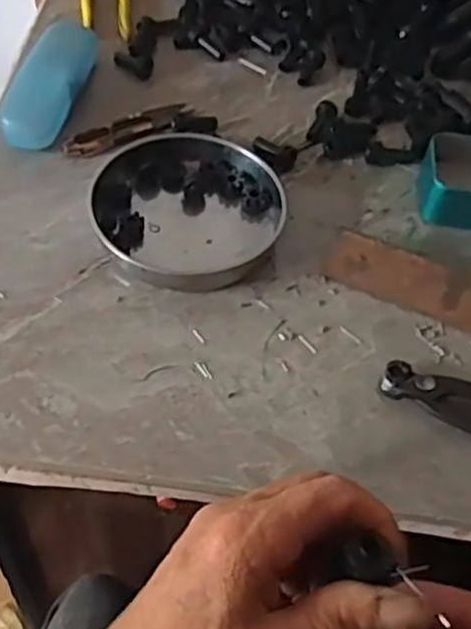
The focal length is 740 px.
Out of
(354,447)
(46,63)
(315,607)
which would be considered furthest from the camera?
(46,63)

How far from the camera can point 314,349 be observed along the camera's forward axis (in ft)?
1.63

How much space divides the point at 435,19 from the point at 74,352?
1.633ft

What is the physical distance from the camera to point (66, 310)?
497mm

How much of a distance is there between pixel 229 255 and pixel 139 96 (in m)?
0.21

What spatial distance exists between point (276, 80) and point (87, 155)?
199 millimetres

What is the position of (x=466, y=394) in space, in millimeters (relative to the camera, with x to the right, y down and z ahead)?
(142, 51, 468)

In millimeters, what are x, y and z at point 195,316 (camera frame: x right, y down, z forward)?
(-28, 3, 506)

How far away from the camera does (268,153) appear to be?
0.61 m

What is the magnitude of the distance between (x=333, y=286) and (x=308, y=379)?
0.277ft

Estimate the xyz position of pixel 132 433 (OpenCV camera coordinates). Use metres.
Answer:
(-0.063, 0.073, 0.444)

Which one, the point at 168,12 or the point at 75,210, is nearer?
the point at 75,210

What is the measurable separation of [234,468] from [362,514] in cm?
17.6

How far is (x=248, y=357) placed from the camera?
488 millimetres

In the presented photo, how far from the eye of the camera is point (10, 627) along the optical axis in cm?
105.2

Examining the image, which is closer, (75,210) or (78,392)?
(78,392)

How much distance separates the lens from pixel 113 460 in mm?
433

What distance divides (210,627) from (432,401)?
271 millimetres

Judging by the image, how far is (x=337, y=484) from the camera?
0.27m

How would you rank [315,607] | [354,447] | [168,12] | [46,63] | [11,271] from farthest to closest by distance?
[168,12] > [46,63] > [11,271] > [354,447] > [315,607]

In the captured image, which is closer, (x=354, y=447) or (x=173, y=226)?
(x=354, y=447)

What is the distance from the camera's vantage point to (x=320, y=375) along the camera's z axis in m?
0.48

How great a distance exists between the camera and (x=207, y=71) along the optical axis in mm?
695
